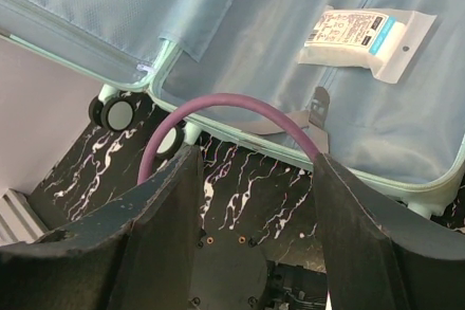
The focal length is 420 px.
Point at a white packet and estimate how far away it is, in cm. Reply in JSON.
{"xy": [376, 39], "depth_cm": 51.9}
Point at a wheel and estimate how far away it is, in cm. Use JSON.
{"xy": [118, 109], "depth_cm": 63.9}
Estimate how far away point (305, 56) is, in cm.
60.4
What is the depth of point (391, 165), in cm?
48.2
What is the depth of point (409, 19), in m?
0.53
